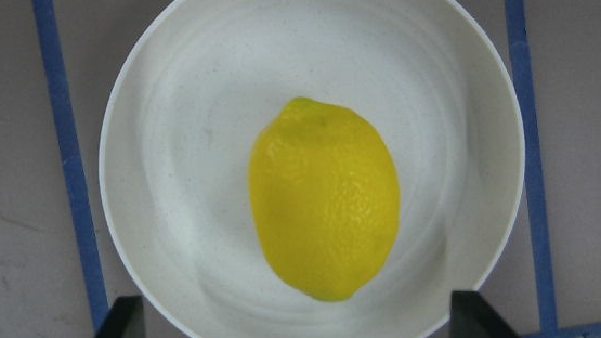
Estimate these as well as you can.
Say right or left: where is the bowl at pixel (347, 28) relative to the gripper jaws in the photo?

right

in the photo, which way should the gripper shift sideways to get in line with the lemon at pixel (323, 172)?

right

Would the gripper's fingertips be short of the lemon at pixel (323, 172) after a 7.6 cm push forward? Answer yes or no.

no

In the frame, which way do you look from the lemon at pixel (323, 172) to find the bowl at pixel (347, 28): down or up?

up

